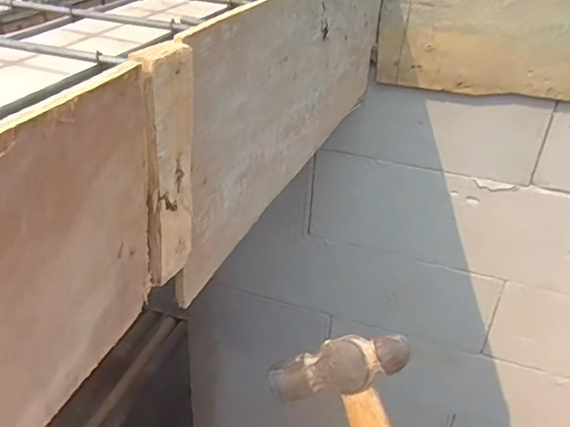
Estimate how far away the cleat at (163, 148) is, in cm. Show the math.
Endpoints: (159, 43), (181, 269)
Actual size ≈ 13.6 cm
Size in pixels = √((181 − 159)² + (269 − 43)²) = 227 px
Focal length ≈ 540 px
Distance from the camera = focal length × actual size / size in pixels = 540 × 13.6 / 227 = 32.4 cm
